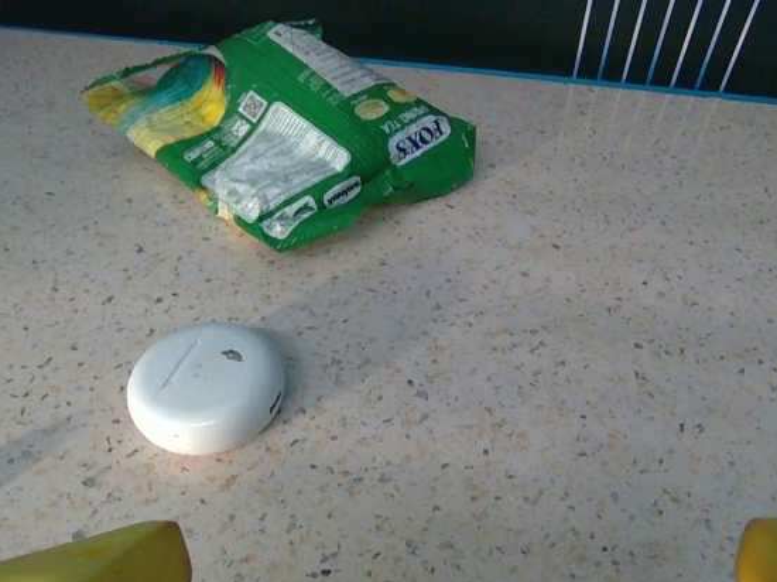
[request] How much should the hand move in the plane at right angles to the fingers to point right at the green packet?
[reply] Depth aside, aligning with the green packet needs a move of 8 centimetres left and 5 centimetres up.
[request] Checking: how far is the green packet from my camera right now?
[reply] The distance between the camera and the green packet comes out to 27 centimetres.
